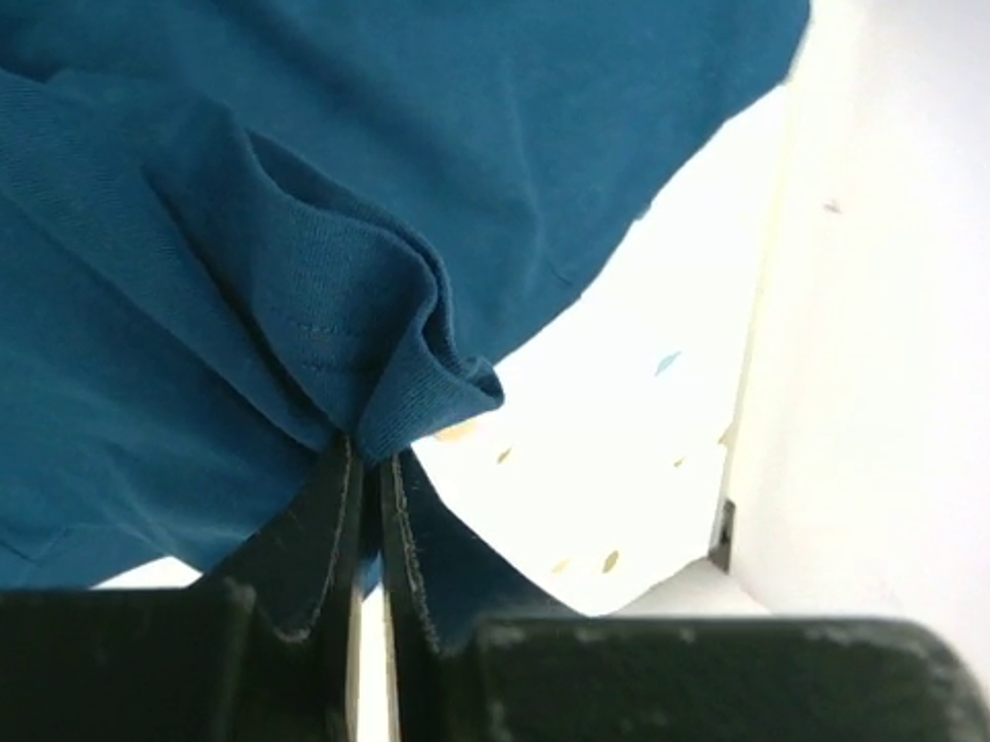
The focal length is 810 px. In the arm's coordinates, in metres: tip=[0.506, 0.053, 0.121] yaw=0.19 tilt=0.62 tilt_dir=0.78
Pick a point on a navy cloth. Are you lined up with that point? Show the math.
Navy cloth: pixel (136, 175)
Where the gripper would land if lowered straight down: (184, 257)
Gap right in the picture ≈ -0.020 m
Gap up in the picture ≈ 0.039 m
Picture right, in the arm's axes = (cos(yaw), sin(yaw)) = (cos(0.19), sin(0.19)) = (0.982, 0.189)
Picture up, in the arm's axes = (-sin(yaw), cos(yaw)) = (-0.189, 0.982)
Move = gap right * picture right + gap up * picture up = -0.020 * (0.982, 0.189) + 0.039 * (-0.189, 0.982) = (-0.027, 0.035) m
New position = tip + move = (0.506, 0.053) + (-0.027, 0.035) = (0.479, 0.088) m
Distance to move = sqrt((-0.027)^2 + 0.035^2) = 0.044 m
Lined up (within 0.02 m)? 0.044 >= 0.02, so no
